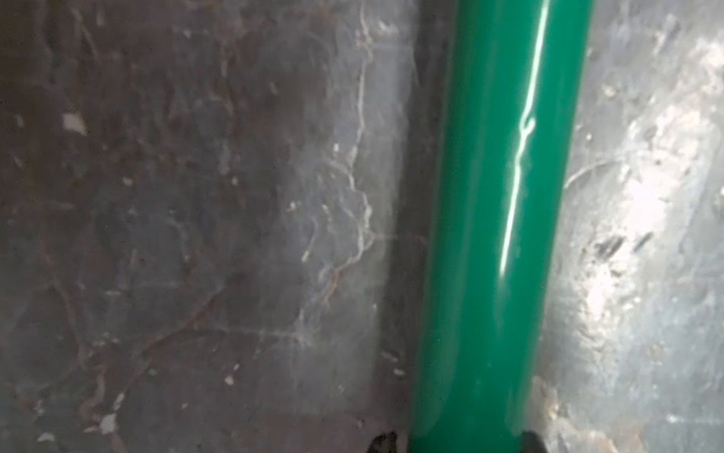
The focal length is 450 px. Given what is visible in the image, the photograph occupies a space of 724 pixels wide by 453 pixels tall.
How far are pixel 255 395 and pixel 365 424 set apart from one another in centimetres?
2.6

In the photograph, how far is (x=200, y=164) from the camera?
0.100 m

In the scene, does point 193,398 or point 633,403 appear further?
point 193,398

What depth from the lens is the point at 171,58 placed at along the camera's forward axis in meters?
0.096

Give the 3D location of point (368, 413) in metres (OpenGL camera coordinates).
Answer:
(0.003, -0.040, -0.105)

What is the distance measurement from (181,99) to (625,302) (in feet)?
0.325

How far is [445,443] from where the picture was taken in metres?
0.070

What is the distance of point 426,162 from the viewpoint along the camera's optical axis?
8.9cm

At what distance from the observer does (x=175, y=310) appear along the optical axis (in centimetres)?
10.8

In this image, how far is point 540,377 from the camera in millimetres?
94

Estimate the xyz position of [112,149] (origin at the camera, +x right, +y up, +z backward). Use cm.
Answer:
(-4.9, 1.5, -10.3)

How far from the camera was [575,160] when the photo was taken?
83mm

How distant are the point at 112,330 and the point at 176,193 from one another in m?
0.034

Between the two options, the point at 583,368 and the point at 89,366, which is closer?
the point at 583,368

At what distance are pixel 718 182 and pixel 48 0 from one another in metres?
0.135

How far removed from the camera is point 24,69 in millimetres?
103

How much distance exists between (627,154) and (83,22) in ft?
0.356

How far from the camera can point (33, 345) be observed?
0.118 metres

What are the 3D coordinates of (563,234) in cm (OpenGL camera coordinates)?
(4.2, -0.2, -8.6)

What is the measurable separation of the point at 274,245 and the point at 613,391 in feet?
0.264
